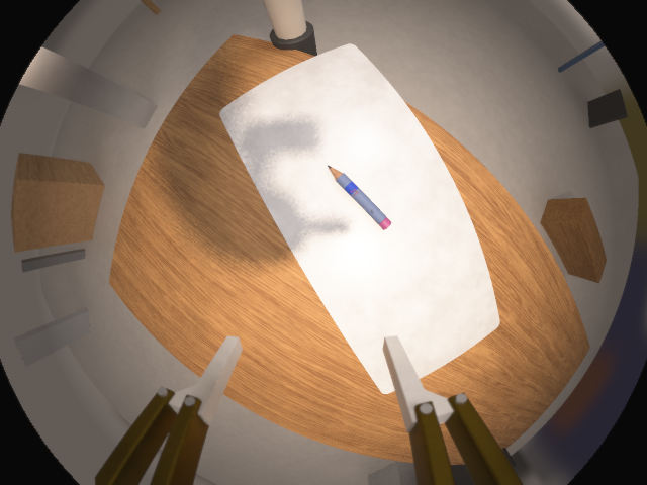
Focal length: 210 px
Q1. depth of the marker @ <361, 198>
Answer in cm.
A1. 30.3

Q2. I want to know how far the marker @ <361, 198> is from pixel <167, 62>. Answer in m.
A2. 1.949

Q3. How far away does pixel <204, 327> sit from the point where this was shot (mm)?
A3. 366

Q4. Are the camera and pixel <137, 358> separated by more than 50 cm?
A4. yes

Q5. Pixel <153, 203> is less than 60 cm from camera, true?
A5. yes

